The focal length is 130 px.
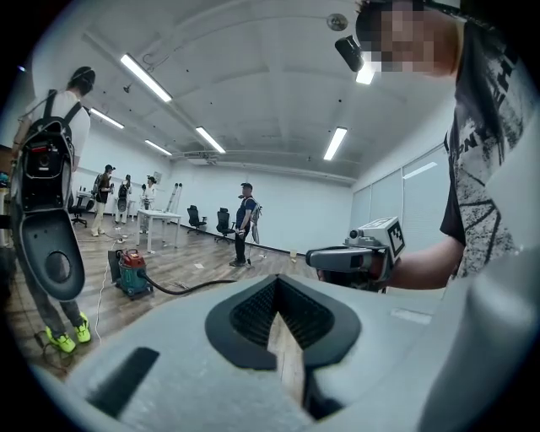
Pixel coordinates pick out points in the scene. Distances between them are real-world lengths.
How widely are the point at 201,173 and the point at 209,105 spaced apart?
3021 millimetres

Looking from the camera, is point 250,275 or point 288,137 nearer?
point 250,275

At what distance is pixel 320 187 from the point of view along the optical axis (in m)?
4.24

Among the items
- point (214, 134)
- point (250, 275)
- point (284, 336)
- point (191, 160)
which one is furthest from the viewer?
point (191, 160)

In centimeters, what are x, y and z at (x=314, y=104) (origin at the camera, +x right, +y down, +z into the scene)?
(87.8, -254.9, 228.6)

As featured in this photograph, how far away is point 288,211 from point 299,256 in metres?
1.57

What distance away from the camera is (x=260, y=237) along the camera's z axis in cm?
438.3

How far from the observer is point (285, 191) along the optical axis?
14.405ft

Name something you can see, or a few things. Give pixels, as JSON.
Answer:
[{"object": "vacuum cleaner", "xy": [133, 272]}]

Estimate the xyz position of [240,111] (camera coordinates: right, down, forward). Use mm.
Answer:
(-909, -2772, 2771)

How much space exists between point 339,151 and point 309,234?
117.15 inches

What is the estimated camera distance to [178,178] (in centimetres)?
510.8

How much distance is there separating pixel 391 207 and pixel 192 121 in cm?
565.1

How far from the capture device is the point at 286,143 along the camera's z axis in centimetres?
401.0

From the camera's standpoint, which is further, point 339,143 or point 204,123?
point 204,123

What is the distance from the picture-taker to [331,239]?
13.218ft

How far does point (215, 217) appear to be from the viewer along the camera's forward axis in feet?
15.33

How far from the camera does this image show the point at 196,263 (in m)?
2.10
